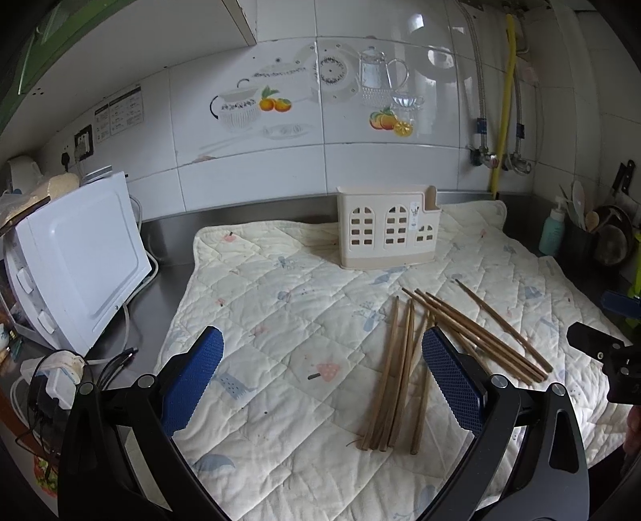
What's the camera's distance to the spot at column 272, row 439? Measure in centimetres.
approximately 18.4 cm
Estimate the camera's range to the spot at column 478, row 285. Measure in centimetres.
approximately 37.2 cm
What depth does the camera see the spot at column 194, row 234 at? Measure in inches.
approximately 20.3 in
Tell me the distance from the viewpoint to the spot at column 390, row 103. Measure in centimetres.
approximately 43.8 cm
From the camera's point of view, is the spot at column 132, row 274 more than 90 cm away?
no
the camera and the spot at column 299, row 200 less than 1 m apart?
yes
